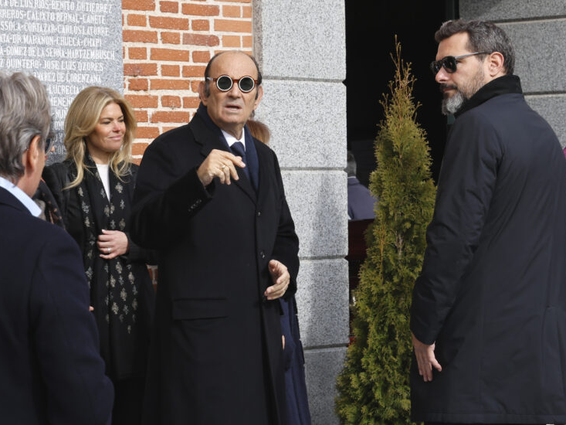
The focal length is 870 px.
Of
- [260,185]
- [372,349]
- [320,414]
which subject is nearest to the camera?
[260,185]

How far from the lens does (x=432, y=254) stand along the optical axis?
10.5 feet

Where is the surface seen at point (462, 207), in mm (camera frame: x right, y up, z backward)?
(656, 18, -3178)

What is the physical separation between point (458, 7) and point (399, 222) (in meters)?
3.61

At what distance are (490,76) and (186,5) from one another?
2510mm

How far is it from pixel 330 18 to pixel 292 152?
3.23 ft

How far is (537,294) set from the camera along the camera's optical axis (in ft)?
10.7

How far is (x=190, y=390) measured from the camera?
3.52 meters

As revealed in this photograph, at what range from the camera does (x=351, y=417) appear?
4.96 meters

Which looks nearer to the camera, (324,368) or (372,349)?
(372,349)

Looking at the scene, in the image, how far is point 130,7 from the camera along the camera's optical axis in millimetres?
5289

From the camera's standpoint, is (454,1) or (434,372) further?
(454,1)

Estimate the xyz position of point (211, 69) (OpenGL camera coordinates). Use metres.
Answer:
(-0.32, 0.64, -3.86)

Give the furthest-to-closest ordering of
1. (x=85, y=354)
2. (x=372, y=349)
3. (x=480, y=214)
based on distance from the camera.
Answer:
(x=372, y=349) → (x=480, y=214) → (x=85, y=354)

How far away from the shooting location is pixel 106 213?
14.7 feet

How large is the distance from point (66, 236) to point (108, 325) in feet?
8.34

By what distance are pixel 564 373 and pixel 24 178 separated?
2229 millimetres

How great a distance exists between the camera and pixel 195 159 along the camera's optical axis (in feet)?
12.1

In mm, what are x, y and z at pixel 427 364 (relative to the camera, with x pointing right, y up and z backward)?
(547, -575, -3302)

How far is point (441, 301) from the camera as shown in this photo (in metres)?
3.19

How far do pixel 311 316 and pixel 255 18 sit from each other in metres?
1.99

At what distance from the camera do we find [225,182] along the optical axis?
323 cm
